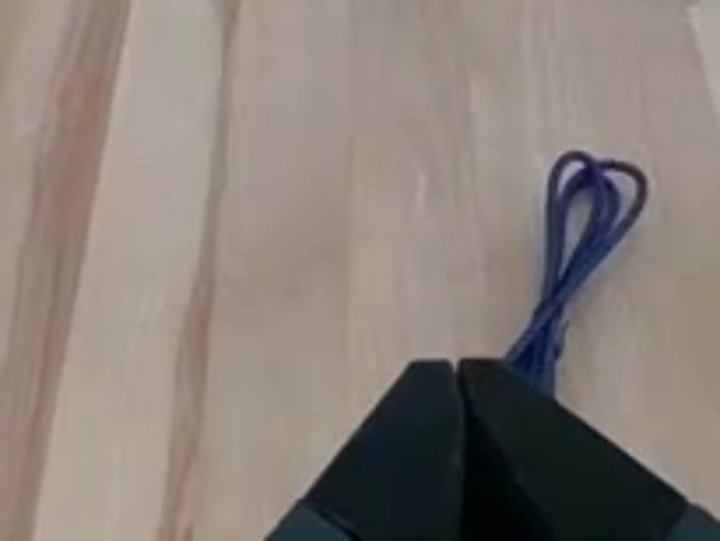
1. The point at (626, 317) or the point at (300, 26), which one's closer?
point at (626, 317)
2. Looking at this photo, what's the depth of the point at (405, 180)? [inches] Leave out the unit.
16.0
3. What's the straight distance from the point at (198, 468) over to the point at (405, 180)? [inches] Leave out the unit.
5.1
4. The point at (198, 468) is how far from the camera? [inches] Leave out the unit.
13.4
